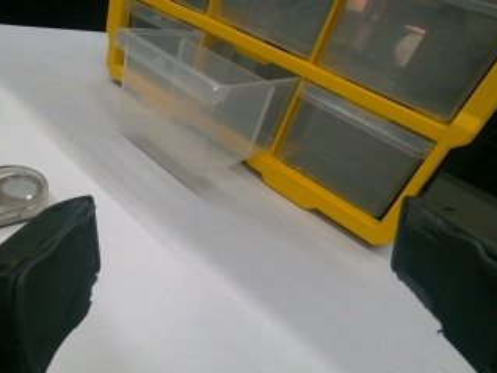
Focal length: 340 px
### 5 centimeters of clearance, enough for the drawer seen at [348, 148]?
nope

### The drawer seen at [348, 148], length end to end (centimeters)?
11.0 centimeters

